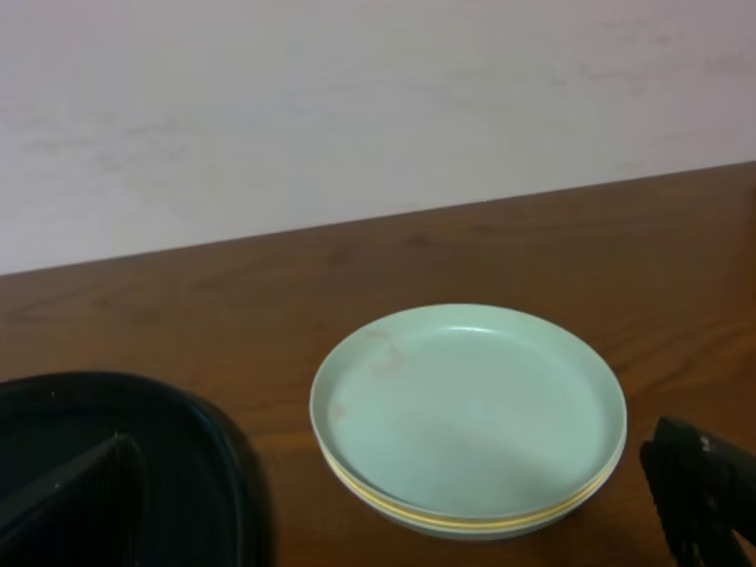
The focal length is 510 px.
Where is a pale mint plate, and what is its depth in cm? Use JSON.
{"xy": [468, 408], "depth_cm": 33.3}
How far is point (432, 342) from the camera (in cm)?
38.8
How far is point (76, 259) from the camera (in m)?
0.603
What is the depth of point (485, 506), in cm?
27.1
